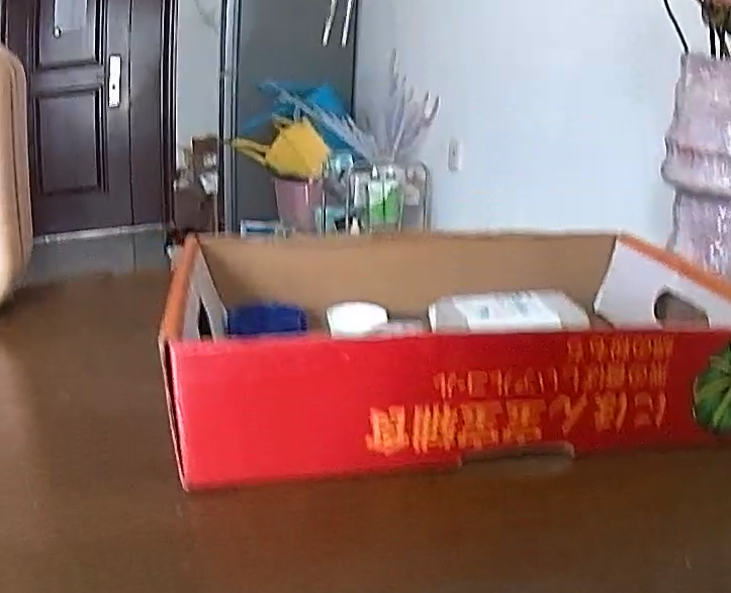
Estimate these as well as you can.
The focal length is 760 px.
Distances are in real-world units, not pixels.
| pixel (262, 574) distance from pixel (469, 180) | 1.83 m. |
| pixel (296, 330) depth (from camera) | 0.50 m. |
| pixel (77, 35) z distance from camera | 4.38 m. |
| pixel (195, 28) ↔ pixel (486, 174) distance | 3.32 m. |
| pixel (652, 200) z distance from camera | 1.23 m. |
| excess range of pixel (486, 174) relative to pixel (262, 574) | 1.63 m. |
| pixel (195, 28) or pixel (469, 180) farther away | Pixel (195, 28). |
